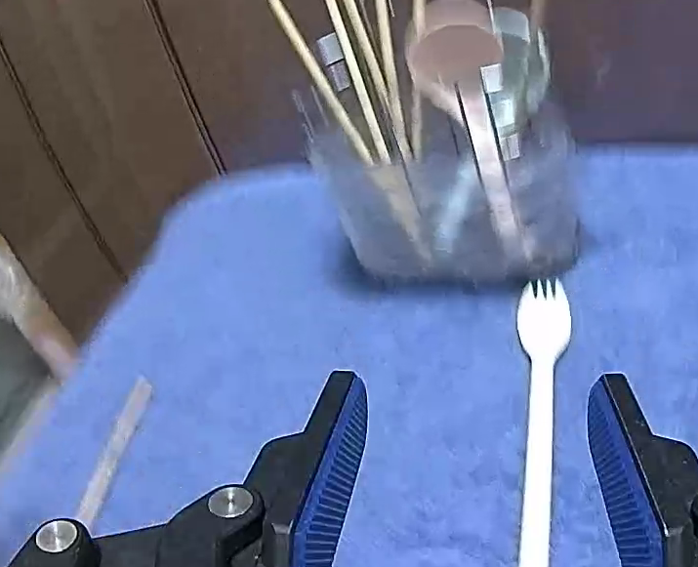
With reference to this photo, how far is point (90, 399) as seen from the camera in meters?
0.388

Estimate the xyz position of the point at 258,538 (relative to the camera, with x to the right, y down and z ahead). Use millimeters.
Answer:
(-14, 35, 79)

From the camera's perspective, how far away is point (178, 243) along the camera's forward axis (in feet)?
1.638

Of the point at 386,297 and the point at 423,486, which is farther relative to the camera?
the point at 386,297

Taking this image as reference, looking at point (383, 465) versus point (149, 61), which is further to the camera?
point (149, 61)

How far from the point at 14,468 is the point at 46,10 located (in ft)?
1.389

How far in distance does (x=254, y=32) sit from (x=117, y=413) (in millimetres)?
300

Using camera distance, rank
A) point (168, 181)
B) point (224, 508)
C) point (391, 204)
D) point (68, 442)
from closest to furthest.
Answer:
1. point (224, 508)
2. point (391, 204)
3. point (68, 442)
4. point (168, 181)

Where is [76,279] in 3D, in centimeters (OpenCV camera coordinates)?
(-41.2, 0.2, 83.8)

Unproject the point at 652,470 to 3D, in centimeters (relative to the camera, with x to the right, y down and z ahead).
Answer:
(4.3, 2.9, 7.8)

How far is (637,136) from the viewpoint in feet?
1.278

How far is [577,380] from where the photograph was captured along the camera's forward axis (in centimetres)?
27.3

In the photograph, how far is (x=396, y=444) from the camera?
0.934ft

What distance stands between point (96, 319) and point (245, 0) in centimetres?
63.3

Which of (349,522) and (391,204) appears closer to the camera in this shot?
(349,522)

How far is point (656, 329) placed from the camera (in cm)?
27.5

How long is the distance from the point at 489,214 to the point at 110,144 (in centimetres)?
45.8

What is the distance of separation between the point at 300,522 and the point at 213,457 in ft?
0.838

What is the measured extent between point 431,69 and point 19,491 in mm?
368

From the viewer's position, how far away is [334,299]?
38.1 cm

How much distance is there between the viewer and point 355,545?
252mm

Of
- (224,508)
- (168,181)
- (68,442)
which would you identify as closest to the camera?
(224,508)

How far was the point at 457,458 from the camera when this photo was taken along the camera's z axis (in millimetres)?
268
